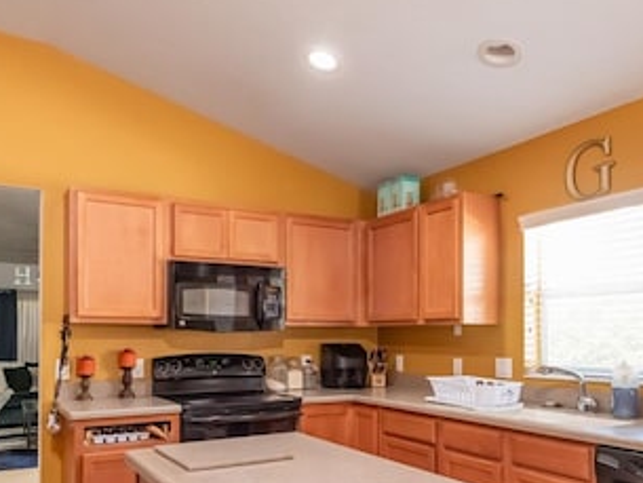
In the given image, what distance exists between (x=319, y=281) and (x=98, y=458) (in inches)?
73.8

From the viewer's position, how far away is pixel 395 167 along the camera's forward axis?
14.4ft

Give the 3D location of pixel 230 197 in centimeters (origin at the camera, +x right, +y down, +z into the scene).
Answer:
(-63, -29, 424)

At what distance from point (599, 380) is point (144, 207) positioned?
107 inches

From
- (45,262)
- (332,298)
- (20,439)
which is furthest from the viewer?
(20,439)

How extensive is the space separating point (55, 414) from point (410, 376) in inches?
93.7

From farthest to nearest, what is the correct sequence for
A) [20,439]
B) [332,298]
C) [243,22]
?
[20,439] > [332,298] > [243,22]

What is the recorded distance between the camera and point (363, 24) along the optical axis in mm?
2853

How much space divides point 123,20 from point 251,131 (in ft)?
4.02

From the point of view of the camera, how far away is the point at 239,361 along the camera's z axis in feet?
13.1

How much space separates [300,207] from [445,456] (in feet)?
6.92

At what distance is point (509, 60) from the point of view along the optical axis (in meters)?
2.91

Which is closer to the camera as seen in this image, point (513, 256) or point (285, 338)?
point (513, 256)

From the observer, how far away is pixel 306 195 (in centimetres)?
453

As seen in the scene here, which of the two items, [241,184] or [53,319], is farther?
[241,184]

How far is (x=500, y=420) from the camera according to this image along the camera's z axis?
2.77 meters

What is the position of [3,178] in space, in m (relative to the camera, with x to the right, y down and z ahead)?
(-1.83, -0.35, 3.52)

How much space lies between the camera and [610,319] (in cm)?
312

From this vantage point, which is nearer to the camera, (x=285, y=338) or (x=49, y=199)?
(x=49, y=199)

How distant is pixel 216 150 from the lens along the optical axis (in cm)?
422

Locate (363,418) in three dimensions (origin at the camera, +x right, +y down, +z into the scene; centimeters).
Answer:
(26, 112, 375)

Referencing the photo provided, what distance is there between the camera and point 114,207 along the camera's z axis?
356 cm

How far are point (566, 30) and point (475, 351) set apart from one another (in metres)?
1.98
